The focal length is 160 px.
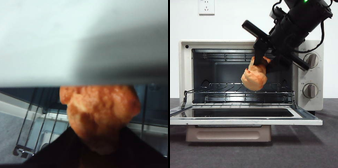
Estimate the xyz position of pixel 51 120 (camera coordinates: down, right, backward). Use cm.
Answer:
(6.2, -5.6, -27.7)

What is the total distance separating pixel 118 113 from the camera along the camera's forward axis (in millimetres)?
81

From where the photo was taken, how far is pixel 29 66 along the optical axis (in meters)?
0.066

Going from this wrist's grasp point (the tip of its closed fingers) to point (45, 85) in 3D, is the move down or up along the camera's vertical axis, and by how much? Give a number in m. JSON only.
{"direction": "up", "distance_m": 0.029}

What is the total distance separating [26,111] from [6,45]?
20.6 centimetres

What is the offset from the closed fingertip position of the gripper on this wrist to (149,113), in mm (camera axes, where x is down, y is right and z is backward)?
(9, 73, -74)

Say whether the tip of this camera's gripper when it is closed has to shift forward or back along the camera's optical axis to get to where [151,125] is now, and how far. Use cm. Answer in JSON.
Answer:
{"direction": "forward", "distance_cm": 6.7}

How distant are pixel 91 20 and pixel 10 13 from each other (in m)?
0.060

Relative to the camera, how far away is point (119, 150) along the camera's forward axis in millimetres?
92

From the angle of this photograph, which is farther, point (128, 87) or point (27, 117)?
point (27, 117)

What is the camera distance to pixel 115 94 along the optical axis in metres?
0.081

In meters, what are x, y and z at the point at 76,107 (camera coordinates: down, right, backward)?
(0.013, -0.004, -0.084)

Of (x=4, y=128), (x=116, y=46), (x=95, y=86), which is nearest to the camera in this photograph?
(x=116, y=46)

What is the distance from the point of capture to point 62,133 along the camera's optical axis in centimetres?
9.5

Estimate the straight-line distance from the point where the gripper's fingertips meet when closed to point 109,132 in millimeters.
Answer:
42

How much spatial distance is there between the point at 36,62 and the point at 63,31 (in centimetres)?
1.6

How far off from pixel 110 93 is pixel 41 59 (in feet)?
0.124

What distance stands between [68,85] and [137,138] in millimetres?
51

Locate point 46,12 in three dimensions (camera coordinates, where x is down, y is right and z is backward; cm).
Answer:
(-3.1, -1.6, -7.1)

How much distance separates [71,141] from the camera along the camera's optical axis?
86 millimetres

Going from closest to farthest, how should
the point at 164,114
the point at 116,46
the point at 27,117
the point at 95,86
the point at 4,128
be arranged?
1. the point at 116,46
2. the point at 95,86
3. the point at 164,114
4. the point at 27,117
5. the point at 4,128

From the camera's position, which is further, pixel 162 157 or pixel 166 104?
pixel 166 104

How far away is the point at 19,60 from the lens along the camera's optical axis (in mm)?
70

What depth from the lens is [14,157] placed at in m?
0.347

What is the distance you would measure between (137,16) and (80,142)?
0.269 ft

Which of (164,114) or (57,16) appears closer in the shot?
(57,16)

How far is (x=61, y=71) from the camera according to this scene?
0.060 m
